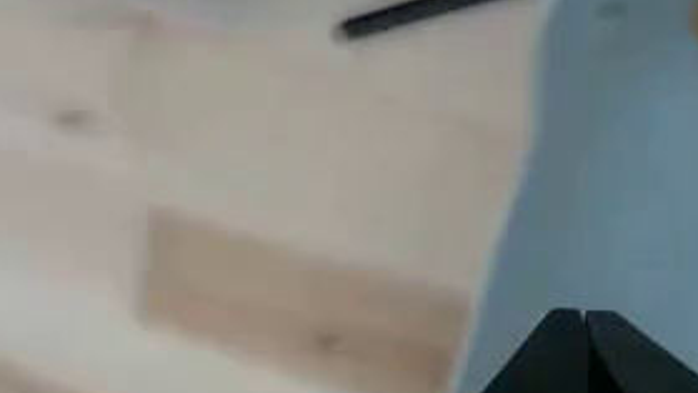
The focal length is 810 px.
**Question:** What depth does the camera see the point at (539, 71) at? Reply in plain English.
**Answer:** 189 mm, roughly.

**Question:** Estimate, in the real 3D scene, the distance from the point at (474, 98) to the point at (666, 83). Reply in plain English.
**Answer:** Best guess: 48 mm.

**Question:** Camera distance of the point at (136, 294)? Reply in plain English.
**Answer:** The point at (136, 294) sits about 257 mm away.

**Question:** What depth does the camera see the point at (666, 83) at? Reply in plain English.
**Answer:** The camera is 184 mm from the point at (666, 83).

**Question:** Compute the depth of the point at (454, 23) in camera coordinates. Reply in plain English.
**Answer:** Somewhere near 200 mm.

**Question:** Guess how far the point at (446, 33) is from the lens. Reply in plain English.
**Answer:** That's 201 mm.

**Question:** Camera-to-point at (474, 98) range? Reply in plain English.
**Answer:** 204 mm, roughly.

